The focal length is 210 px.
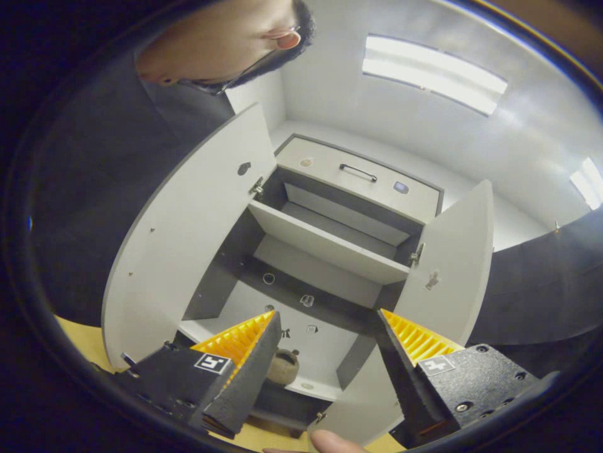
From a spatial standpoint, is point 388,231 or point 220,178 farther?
point 388,231

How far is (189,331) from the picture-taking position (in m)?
0.40

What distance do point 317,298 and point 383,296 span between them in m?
0.24

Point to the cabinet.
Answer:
(327, 245)

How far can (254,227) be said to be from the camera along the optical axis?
693 millimetres

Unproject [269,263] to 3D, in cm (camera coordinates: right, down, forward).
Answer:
(-12.9, 16.4, 76.9)

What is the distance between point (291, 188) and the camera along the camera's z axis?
720mm

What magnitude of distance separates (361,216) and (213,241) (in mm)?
458

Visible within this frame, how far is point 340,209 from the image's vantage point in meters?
0.67

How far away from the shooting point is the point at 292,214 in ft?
2.73

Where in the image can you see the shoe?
(284, 366)

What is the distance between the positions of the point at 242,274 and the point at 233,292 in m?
0.09

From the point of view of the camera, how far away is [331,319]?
0.65m

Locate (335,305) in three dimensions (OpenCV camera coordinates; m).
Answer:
(0.115, 0.326, 0.672)

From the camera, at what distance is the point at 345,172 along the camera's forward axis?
1.915ft

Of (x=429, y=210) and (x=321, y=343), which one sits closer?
(x=429, y=210)

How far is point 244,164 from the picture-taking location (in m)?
0.45

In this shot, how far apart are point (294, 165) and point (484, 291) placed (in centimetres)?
60.7
